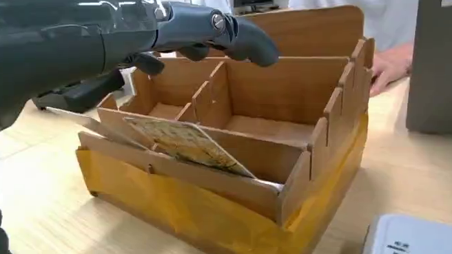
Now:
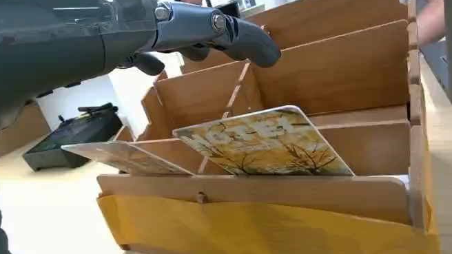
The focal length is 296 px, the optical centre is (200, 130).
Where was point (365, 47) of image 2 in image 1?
[314, 72]
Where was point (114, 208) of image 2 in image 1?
[88, 161]
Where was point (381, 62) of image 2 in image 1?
[324, 87]
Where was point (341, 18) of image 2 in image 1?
[312, 37]
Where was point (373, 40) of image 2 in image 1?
[320, 68]
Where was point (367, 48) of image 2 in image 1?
[315, 73]
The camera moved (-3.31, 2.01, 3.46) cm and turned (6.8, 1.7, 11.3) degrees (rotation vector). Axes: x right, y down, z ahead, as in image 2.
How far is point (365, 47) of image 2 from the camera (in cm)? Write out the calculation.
Same point in image 1: (314, 72)
Lens distortion: small
Without the rotation = (314, 72) rotated by (-6.8, -1.7, -11.3) degrees = (292, 88)
Parallax in x = 292 - 365 = -73 px
Pixels from centre = 292 - 200 = 92 px
Depth = (focal length * move right - pixels from centre * move ahead) / parallax = (296 * (-3.31) - 92 * 3.46) / (-73) = (-979.76 - 318.32) / (-73) = -1298.08 / (-73) = 17.8 cm
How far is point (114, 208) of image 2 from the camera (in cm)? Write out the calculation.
Same point in image 1: (88, 161)
Lens distortion: small
Without the rotation = (88, 161) rotated by (-6.8, -1.7, -11.3) degrees = (87, 221)
Parallax in x = 87 - 114 = -27 px
Pixels from centre = 87 - 200 = -113 px
Depth = (focal length * move right - pixels from centre * move ahead) / parallax = (296 * (-3.31) - (-113) * 3.46) / (-27) = (-979.76 - (-390.98)) / (-27) = -588.78 / (-27) = 21.8 cm
